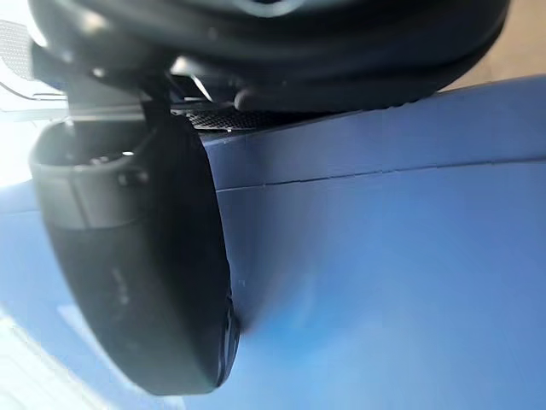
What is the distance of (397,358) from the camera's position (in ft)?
0.34

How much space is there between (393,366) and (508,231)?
69 millimetres

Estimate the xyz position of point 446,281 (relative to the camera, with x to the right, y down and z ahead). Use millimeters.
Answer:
(58, 25, 88)

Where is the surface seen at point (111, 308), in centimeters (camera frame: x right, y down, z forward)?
(-4.0, 2.4, 6.1)

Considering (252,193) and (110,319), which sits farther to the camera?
(252,193)

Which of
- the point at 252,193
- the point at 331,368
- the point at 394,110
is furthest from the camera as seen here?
the point at 331,368

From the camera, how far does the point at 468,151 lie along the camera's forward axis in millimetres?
76

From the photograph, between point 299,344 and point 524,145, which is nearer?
point 524,145

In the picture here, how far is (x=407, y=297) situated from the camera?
9.4 centimetres

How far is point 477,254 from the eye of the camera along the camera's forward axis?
0.08 m

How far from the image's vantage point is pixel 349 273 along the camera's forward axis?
9.8 cm

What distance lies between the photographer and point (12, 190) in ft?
0.45

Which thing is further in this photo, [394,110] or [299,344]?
[299,344]

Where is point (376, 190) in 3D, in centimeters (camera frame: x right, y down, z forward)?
(3.3, -0.6, 8.6)

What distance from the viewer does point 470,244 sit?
0.08 metres

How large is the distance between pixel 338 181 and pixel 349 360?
0.08 meters

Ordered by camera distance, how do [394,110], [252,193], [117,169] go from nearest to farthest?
1. [117,169]
2. [394,110]
3. [252,193]

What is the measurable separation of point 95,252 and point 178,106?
3.8 centimetres

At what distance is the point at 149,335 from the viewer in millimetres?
67

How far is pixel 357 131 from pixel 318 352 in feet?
0.32

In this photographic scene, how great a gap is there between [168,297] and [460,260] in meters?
0.09

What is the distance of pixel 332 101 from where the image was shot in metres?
0.06

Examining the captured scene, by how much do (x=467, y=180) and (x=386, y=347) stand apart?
2.78 inches
